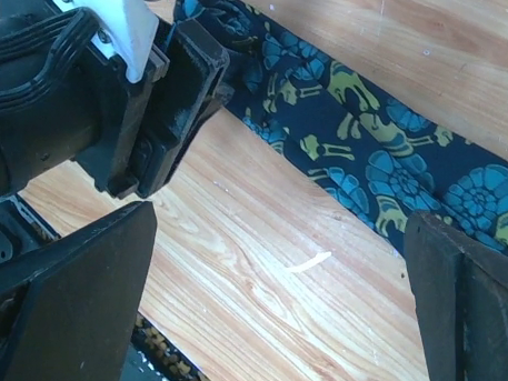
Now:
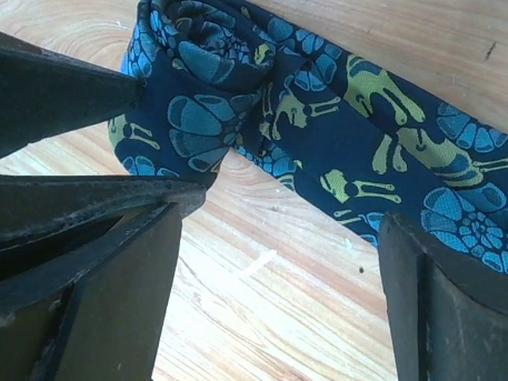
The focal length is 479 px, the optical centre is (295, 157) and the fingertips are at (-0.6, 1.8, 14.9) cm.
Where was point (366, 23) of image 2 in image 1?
[440, 88]
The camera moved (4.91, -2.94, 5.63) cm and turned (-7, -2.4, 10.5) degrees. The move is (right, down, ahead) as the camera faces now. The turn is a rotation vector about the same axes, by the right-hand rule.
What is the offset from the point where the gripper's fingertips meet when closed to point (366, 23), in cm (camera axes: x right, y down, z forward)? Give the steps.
In image 1: (440, 88)
Lens distortion: small
With the camera's turn undone = (440, 88) rotated by (7, 2.4, -10.5) degrees = (445, -3)
Disparity in x = 445 - 366 = 79 px
Pixels from centre = 445 - 295 = 150 px
Depth = (focal length * move right - pixels from centre * move ahead) / disparity = (479 * 4.91 - 150 * 5.63) / 79 = (2351.89 - 844.5) / 79 = 1507.39 / 79 = 19.1 cm
Right of the camera = (x - centre x) * depth / focal length = (366 - 295) * 19.1 / 479 = 2.8 cm
Down from the camera = (y - centre y) * depth / focal length = (23 - 157) * 19.1 / 479 = -5.3 cm
Offset = (right, down, depth) - fingertips = (2.8, -5.3, 19.1) - (-0.6, 1.8, 14.9) = (3.4, -7.1, 4.2) cm
Between the fingers? no
